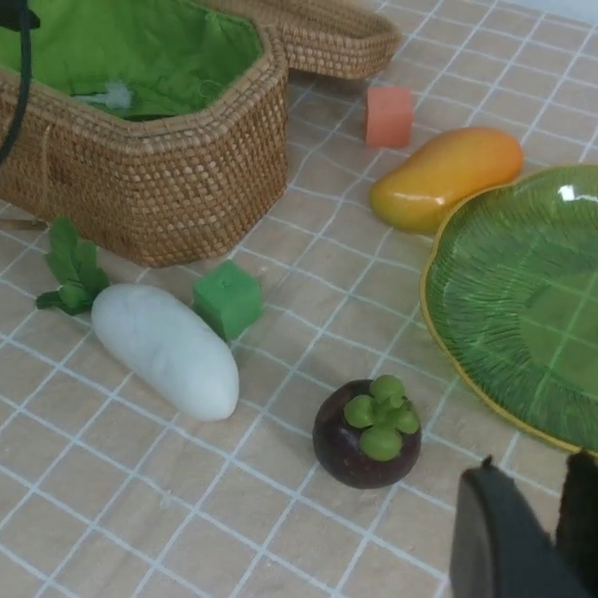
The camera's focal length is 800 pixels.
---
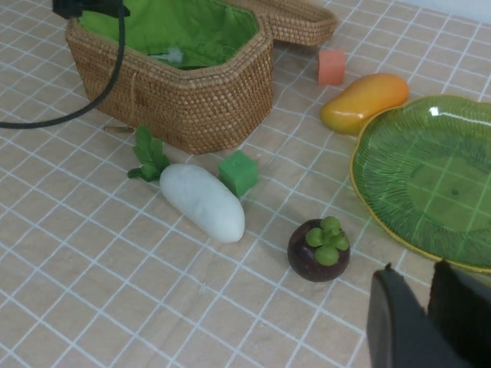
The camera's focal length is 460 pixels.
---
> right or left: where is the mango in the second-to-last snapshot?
right
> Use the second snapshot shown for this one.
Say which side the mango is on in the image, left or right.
right
